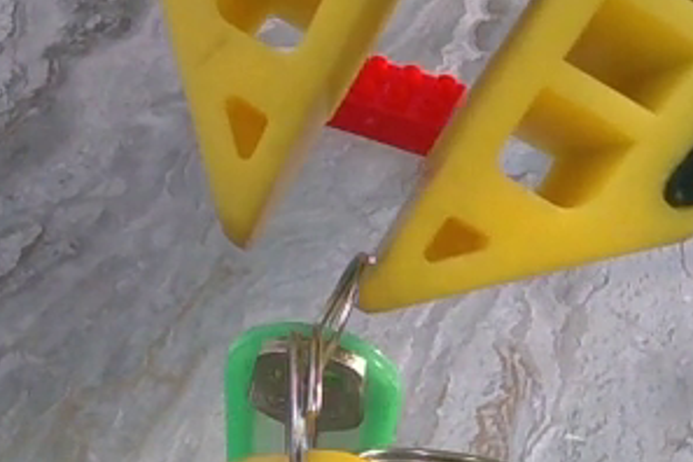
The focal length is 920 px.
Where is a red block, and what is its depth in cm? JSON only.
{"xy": [397, 99], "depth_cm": 39.2}
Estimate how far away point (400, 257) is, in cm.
9.8
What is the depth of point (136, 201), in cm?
38.3
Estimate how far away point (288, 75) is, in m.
0.10
